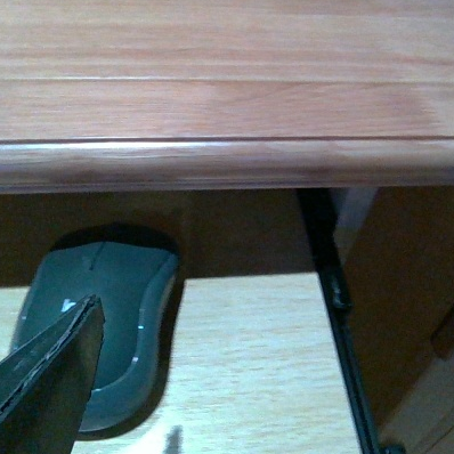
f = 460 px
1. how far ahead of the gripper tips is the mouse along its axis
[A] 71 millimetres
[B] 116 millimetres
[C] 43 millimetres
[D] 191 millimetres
[A] 71 millimetres
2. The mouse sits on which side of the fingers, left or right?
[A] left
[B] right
[A] left
